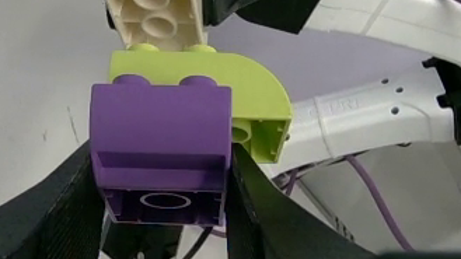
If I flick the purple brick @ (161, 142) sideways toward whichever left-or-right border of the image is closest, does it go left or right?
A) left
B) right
A
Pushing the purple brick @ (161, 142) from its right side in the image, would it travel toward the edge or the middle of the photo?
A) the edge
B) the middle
A
